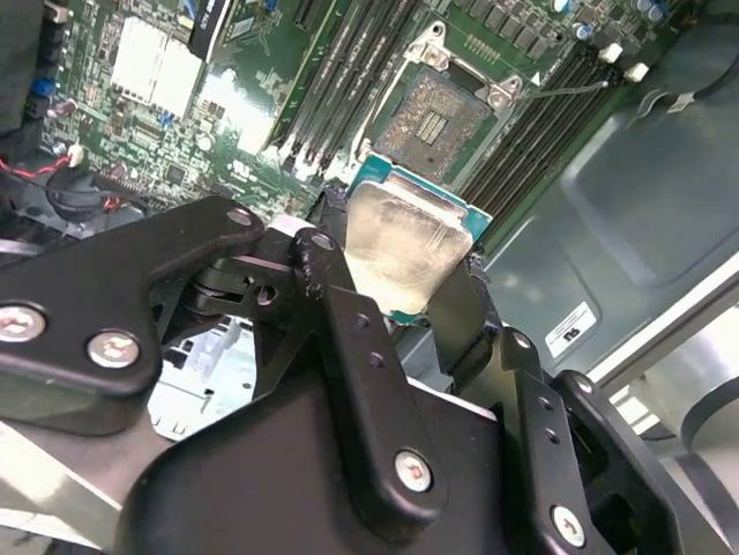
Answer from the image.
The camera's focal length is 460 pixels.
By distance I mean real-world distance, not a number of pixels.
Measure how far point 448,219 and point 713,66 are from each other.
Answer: 190 millimeters
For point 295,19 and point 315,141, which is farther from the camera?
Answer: That would be point 315,141.
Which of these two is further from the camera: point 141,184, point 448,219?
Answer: Looks like point 141,184.
